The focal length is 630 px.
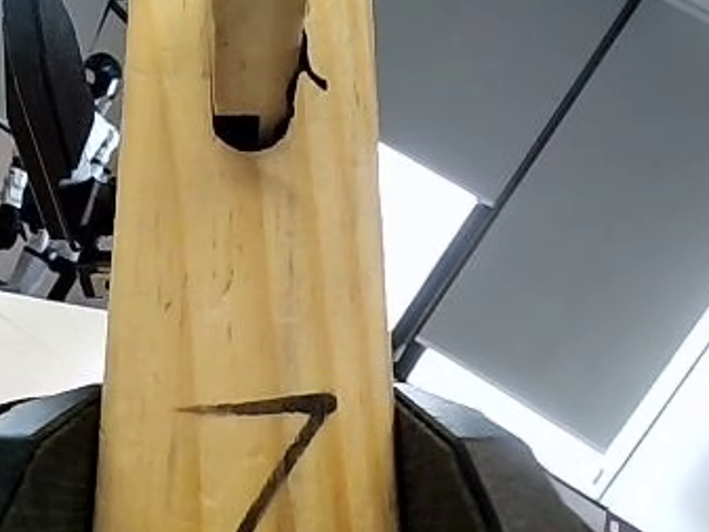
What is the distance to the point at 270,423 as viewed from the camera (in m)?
0.082

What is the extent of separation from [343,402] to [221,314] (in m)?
0.021

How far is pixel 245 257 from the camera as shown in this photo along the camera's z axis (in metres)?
0.091

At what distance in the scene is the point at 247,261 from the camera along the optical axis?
0.090 m

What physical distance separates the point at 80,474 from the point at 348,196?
0.055 meters

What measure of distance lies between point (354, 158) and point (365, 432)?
0.042 metres

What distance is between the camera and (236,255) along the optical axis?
0.091m

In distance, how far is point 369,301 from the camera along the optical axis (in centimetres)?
9.3

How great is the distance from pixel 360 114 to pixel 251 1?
0.025 meters

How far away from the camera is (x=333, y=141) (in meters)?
0.101

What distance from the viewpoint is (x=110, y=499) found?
76 mm

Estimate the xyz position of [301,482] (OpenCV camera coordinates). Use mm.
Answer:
(-7, 28, 79)

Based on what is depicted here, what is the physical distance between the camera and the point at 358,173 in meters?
0.101

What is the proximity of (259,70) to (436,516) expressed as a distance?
65 mm

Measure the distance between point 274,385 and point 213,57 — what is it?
0.048 meters

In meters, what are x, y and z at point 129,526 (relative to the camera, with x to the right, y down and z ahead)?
(-0.028, 0.033, 0.074)

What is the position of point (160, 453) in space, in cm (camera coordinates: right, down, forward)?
(-2.5, 2.4, 7.8)

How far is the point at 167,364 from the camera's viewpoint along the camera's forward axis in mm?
83
